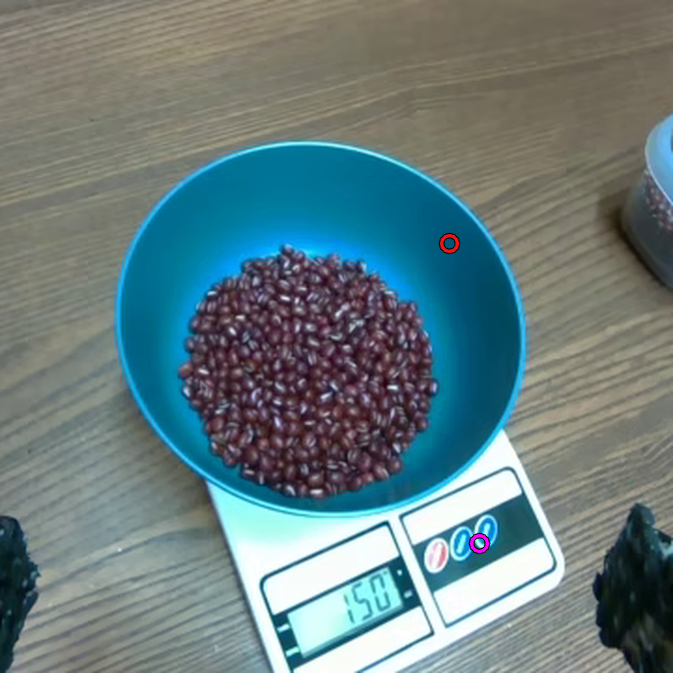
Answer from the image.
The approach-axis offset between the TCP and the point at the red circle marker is 20.9 cm.
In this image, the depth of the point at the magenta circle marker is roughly 29.9 cm.
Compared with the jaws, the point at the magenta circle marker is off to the right.
